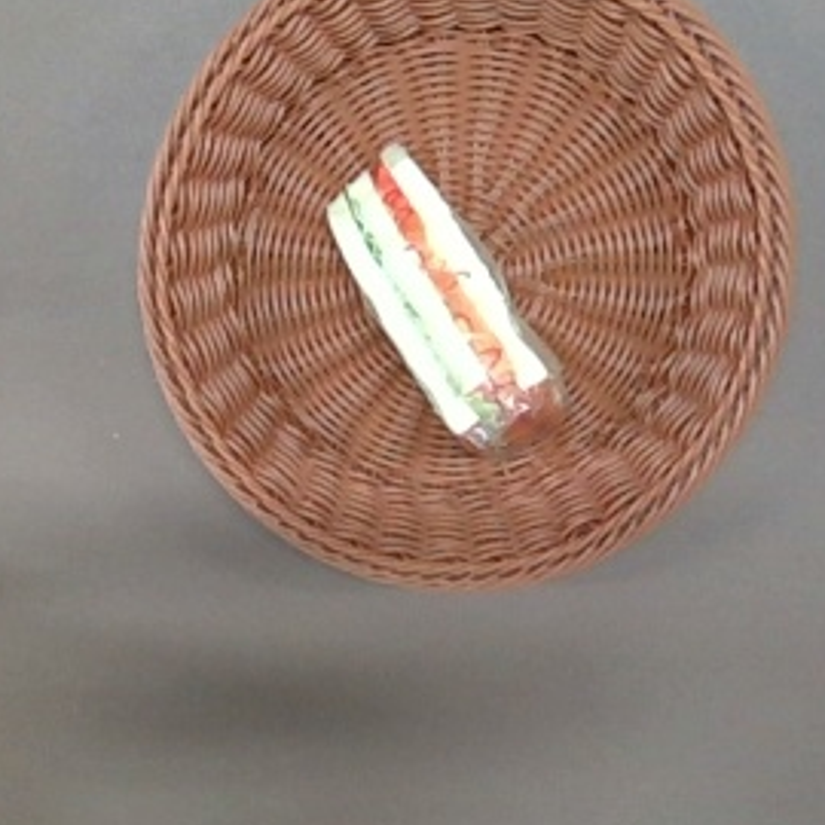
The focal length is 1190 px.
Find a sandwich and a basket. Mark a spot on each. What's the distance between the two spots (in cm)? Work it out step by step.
Sandwich: at (441, 297), depth ≈ 49.5 cm
Basket: at (655, 154), depth ≈ 55.1 cm
Gap in the image plane ≈ 13.1 cm
Depth gap = 55.1 - 49.5 = 5.6 cm
Distance = √(gap in the image plane² + depth gap²) = √(13.1² + 5.6²) = 14.2 cm
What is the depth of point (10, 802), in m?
0.69
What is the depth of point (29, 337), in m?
0.61
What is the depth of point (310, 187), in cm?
56.9
